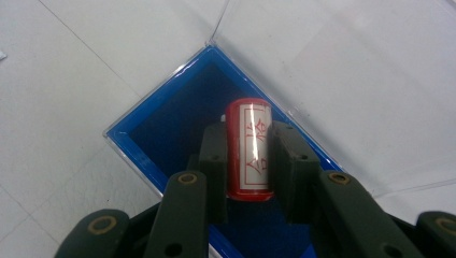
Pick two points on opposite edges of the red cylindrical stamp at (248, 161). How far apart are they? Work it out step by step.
Physical size ≈ 4.2 cm
Edges: (248, 98), (248, 200)
Apparent size = 200 − 98 = 102 px
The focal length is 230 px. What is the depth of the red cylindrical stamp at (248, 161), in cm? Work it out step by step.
Depth = focal length × physical size ÷ apparent size = 230 × 4.2 ÷ 102 = 9.5 cm
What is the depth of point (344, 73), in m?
0.17
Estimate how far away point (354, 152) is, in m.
0.16
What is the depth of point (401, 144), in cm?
16.5
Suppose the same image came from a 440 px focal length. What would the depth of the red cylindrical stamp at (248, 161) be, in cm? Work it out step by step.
Depth = focal length × physical size ÷ apparent size = 440 × 4.2 ÷ 102 = 18.1 cm
